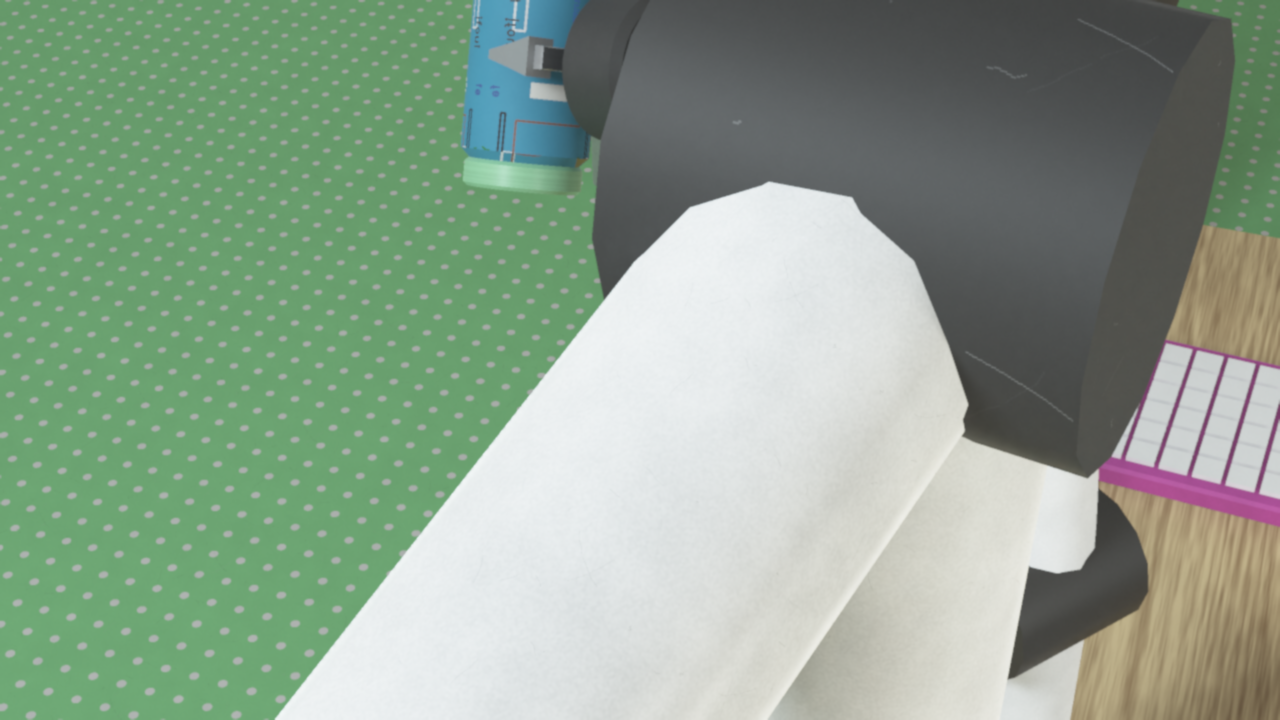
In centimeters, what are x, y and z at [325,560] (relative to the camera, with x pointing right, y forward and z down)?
(-31.6, 207.3, 20.1)

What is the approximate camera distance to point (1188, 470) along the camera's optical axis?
3.876 feet

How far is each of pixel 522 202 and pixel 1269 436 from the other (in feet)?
4.80

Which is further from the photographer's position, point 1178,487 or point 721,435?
point 1178,487

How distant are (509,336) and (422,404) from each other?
14.7 cm

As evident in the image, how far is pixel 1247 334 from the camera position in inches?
51.11

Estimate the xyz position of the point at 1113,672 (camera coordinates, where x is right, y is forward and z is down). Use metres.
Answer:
(0.248, 1.083, 0.164)

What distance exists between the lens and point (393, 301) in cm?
240.0

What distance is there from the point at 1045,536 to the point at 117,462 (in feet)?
5.06

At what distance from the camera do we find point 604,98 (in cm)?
102.5

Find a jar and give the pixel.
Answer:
[519, 108]

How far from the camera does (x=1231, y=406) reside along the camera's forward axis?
48.01 inches

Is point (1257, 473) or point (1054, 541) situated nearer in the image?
point (1054, 541)

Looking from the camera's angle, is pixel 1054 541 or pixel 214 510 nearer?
pixel 1054 541

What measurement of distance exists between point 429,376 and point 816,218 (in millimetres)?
1928

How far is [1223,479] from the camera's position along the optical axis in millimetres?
1175

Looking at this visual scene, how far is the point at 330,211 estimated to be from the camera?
2.54 metres

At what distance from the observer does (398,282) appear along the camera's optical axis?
7.966 ft
